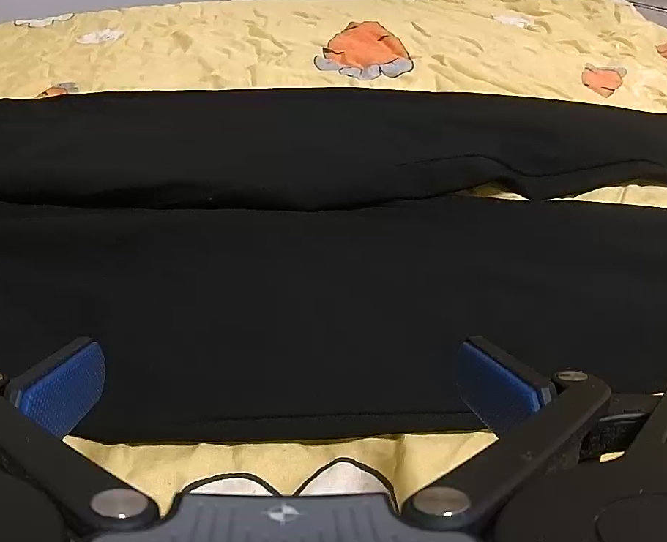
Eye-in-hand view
Q1. the depth at the point at (312, 401)? Give it in centimeters. A rough figure will do. Digits only.
A1. 19

Q2. Which is closest to the camera between the point at (12, 181) and the point at (602, 339)?
A2. point at (602, 339)

Q3. How far does the camera sit from the bed @ (435, 47)? Give it in centimeters. A rough figure will do. Digits only. Write 'N/A' for anything that's not in the picture.
A3. 54

